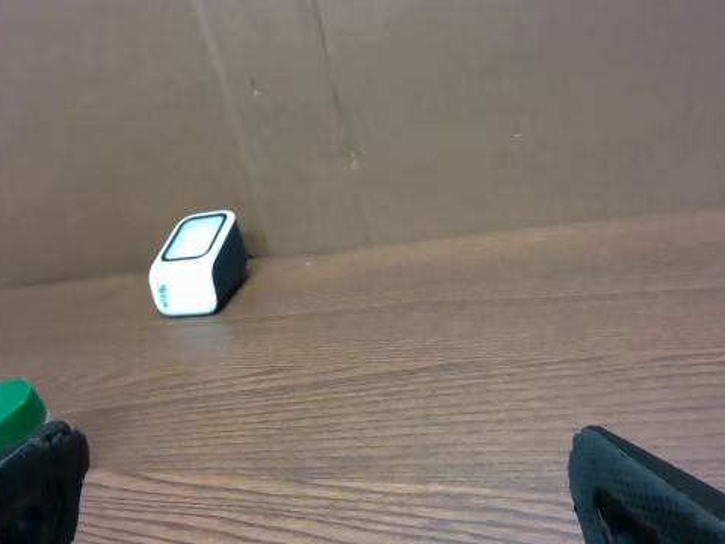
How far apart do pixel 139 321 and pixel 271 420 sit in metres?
0.303

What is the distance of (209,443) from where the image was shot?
377 millimetres

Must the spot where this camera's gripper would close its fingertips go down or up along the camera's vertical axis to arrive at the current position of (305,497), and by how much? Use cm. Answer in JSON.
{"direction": "down", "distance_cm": 11.1}

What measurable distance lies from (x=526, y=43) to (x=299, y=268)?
0.368m

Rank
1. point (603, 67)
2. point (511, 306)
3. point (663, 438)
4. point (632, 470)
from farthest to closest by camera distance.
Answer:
point (603, 67), point (511, 306), point (663, 438), point (632, 470)

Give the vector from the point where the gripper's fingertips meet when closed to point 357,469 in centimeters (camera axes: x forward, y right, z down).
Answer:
(23.3, 0.1, 9.7)

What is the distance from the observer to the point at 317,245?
2.229ft

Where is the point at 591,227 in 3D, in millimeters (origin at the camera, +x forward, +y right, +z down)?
(571, 260, -51)

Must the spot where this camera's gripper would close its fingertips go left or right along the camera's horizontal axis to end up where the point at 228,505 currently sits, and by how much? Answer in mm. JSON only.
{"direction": "left", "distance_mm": 84}

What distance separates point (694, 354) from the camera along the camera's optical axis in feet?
1.178

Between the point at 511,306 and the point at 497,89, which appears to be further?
the point at 497,89

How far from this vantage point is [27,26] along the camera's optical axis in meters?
0.620

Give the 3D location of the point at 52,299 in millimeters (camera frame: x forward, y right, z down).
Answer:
(736, -485, 44)

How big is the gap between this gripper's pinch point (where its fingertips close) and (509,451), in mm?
255

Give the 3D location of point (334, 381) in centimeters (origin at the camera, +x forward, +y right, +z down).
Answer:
(41.5, -2.4, 9.3)

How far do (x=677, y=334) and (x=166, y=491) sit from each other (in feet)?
1.293

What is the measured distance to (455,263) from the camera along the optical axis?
1.838ft

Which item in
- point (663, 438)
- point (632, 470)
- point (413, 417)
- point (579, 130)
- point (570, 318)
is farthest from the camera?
point (579, 130)

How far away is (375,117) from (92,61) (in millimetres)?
385

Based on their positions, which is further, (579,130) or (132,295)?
(132,295)

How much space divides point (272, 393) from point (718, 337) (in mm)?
345

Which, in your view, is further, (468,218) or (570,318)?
(468,218)

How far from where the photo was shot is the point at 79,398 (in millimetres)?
472

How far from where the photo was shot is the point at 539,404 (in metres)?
0.346

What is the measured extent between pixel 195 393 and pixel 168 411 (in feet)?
0.092

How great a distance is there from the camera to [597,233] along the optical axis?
1.812 ft

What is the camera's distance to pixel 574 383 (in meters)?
0.358
